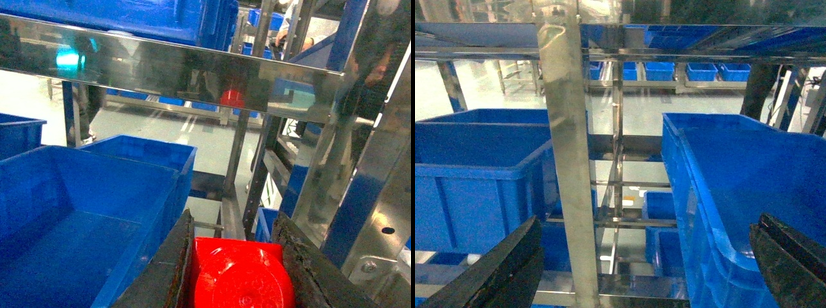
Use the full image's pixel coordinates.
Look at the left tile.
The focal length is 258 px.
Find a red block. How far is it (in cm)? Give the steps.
Pixel: (239, 273)
Opposite edges: (191, 272), (287, 272)
Span in the image = 287 - 191 = 96 px
True span ≈ 2.8 cm
Depth = focal length · true span / span in the image = 258 · 2.8 / 96 = 7.5 cm
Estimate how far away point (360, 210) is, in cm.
27.5
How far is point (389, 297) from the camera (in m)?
0.295
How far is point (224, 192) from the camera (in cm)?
104.0
